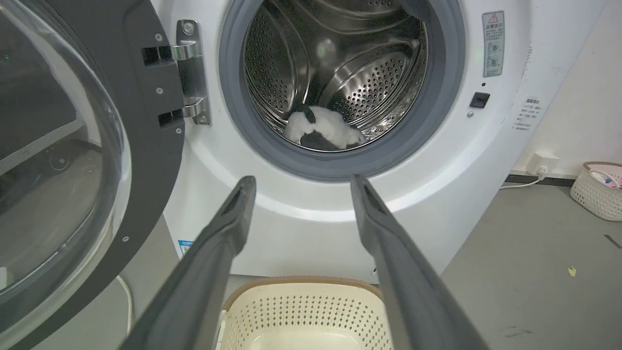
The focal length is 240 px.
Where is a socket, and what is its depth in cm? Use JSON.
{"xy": [545, 159], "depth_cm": 95.1}
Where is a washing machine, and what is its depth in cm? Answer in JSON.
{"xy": [154, 89], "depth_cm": 26.8}
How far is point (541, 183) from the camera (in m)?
1.041
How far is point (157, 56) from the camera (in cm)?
27.1
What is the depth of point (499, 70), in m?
0.316
